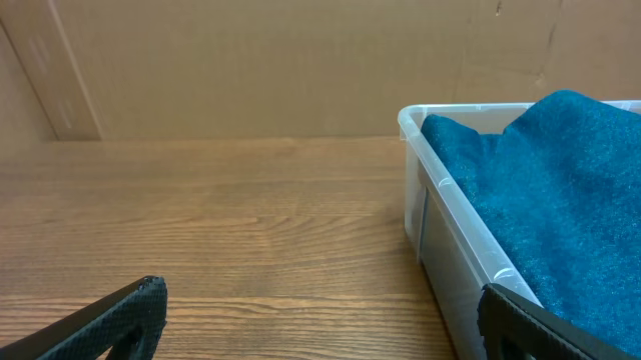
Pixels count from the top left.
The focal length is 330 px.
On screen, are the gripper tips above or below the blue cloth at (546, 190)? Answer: below
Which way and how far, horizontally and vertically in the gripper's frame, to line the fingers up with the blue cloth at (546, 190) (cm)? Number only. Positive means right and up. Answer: (17, -4)
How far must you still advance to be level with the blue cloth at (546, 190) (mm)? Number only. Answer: 140
